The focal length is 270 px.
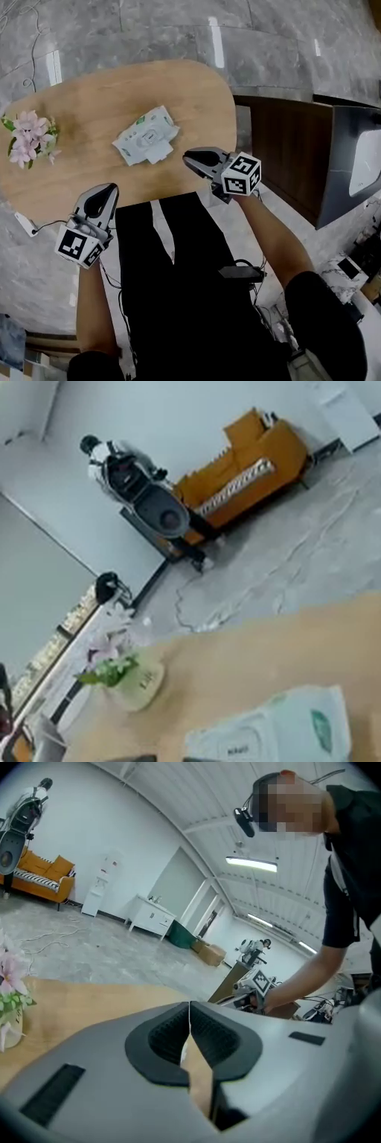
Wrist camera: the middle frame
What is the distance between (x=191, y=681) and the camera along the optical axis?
0.46 metres

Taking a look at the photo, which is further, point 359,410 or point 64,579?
point 64,579

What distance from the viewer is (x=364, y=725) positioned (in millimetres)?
196

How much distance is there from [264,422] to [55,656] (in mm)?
3475

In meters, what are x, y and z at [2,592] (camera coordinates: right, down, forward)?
(-2.270, 0.169, 2.813)

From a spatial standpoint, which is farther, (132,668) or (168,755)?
(132,668)

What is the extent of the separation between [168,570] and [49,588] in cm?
166.5

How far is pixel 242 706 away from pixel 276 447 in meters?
2.25

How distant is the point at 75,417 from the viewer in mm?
3188

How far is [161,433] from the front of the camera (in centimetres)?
296.8

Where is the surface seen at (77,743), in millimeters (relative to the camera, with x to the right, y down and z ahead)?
(-312, 467, 597)

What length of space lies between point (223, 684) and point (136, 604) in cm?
344.2

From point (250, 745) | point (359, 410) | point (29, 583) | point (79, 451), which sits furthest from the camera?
point (79, 451)

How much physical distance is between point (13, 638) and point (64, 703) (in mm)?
1074

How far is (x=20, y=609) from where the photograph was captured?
9.417 feet

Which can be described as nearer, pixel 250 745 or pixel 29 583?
pixel 250 745

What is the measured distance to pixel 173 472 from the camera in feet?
10.70

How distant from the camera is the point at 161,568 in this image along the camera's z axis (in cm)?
408.4

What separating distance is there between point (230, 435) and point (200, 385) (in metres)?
0.56

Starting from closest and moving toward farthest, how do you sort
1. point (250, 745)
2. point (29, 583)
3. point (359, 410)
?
point (250, 745) → point (359, 410) → point (29, 583)

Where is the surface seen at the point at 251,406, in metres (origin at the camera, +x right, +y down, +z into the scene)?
(0.581, -1.554, 2.401)

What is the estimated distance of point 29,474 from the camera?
3.35m

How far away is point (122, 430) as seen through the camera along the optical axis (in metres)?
3.10
